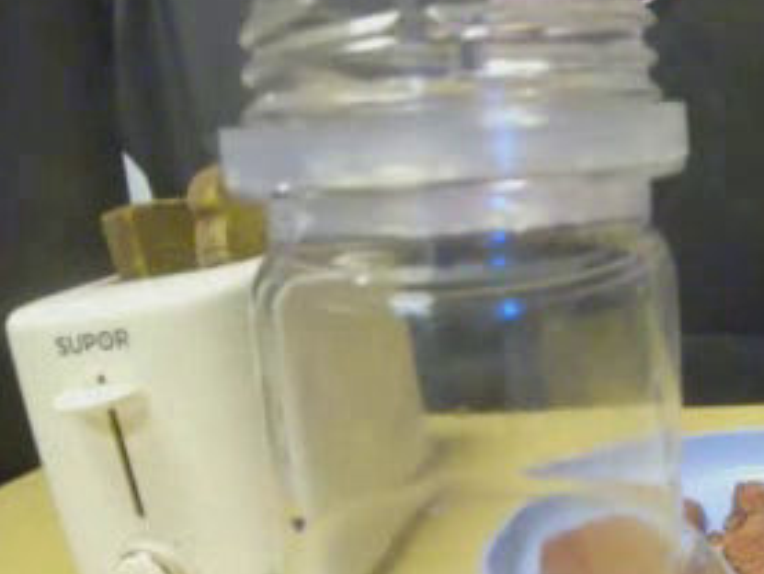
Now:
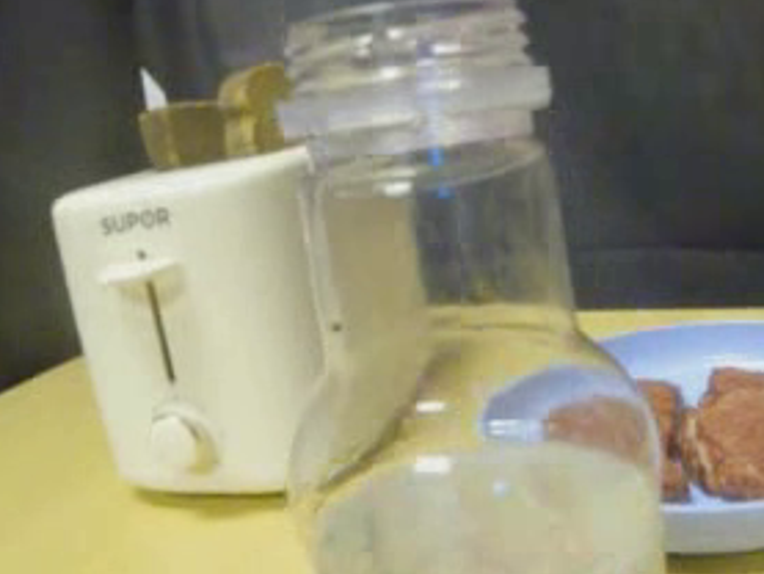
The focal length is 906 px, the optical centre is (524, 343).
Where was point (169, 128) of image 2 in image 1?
[134, 229]
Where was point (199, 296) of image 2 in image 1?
[166, 424]
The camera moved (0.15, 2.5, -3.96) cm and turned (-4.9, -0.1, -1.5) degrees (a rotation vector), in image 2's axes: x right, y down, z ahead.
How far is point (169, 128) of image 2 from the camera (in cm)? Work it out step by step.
In image 1: (134, 229)
Lens distortion: too large to triangulate
Depth by eye ≈ 43.6 cm
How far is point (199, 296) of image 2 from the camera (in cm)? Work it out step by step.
In image 1: (166, 424)
Lens distortion: too large to triangulate
Depth by eye ≈ 37.9 cm
